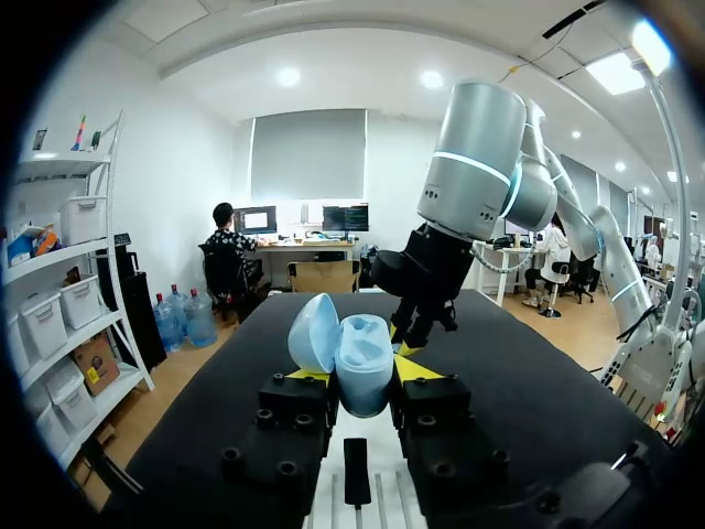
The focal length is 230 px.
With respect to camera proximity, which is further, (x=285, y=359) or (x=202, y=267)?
(x=202, y=267)

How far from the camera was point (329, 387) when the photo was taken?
85 millimetres

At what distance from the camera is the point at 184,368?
1.19 meters

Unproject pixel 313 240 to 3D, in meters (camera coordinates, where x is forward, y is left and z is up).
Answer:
(2.407, 0.530, 0.299)

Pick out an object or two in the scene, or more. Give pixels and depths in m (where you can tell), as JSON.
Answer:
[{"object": "dark table", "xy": [199, 413], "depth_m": 0.206}, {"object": "light blue earbud case", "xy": [364, 365], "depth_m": 0.090}, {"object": "white board", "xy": [327, 501]}]

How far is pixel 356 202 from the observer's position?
9.057 ft

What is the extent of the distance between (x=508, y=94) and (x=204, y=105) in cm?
313.1

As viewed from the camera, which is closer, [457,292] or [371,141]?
[457,292]

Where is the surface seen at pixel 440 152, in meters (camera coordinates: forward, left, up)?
(0.221, -0.083, 0.127)

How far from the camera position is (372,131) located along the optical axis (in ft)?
8.54

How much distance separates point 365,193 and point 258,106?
1.85 metres

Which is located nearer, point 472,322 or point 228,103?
point 472,322

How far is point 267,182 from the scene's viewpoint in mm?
2681

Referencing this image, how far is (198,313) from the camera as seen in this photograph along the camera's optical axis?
147.4 cm

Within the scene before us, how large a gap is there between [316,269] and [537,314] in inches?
89.53

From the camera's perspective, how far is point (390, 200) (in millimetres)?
2754

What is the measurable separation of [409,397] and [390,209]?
2.83m

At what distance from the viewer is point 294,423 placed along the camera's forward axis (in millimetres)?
64
